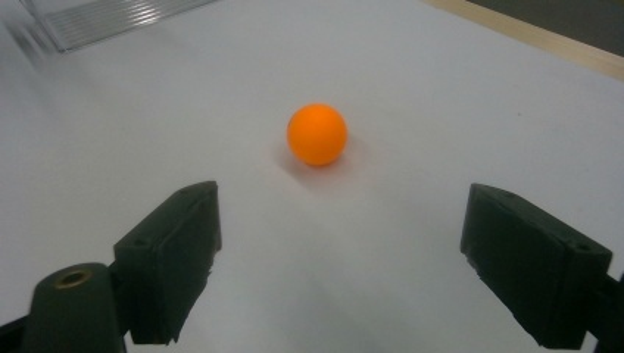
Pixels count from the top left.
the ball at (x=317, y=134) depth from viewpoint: 201 mm.
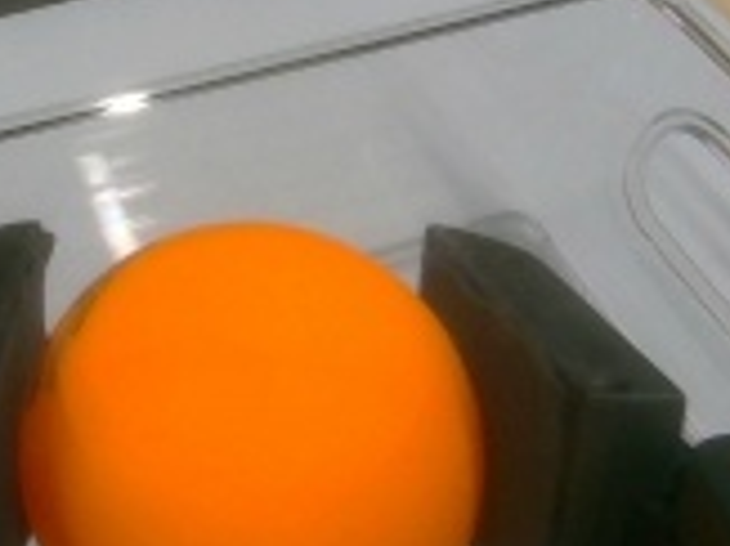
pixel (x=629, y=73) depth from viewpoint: 222 mm.
